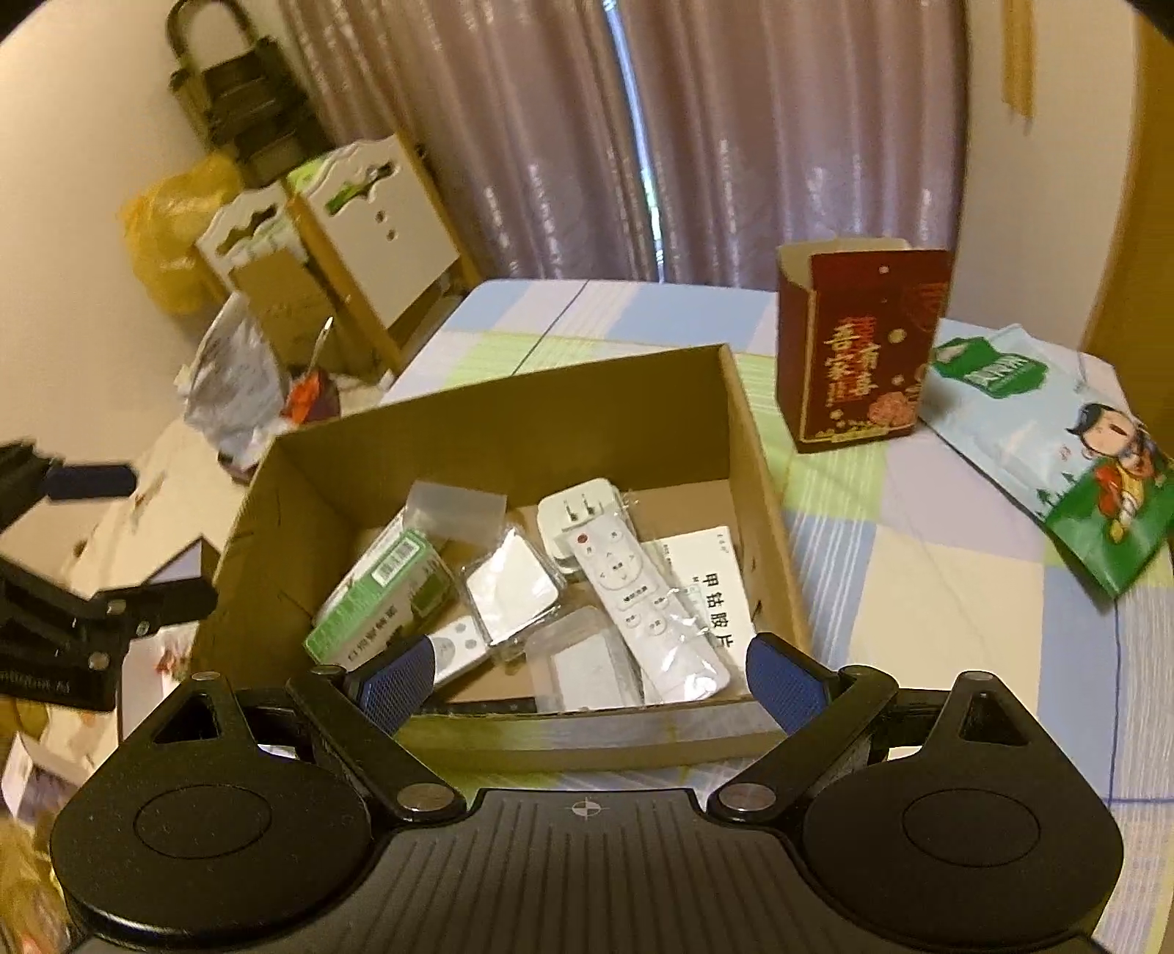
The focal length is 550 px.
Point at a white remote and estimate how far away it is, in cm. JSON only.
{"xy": [679, 660], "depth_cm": 28.3}
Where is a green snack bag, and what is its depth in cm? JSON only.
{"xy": [1049, 439], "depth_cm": 29.6}
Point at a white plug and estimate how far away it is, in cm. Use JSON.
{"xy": [577, 505], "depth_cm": 37.9}
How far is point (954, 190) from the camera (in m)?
0.890
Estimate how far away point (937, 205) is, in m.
0.948
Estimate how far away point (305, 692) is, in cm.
7.9
